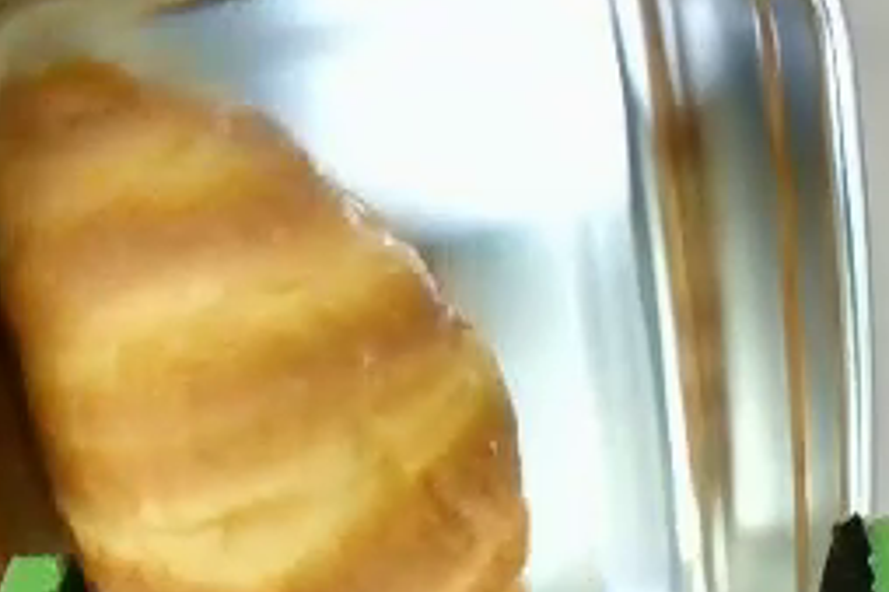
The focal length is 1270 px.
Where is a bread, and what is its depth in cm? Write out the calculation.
Location: (274, 425)
Edge pixels: (59, 506), (500, 377)
Size in pixels = √((500 − 59)² + (506 − 377)²) = 459 px
Physical size ≈ 6.5 cm
Distance = focal length × physical size / size in pixels = 1270 × 6.5 / 459 = 18.0 cm
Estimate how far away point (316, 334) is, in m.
0.167
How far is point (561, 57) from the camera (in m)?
0.194
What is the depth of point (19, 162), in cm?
16.9
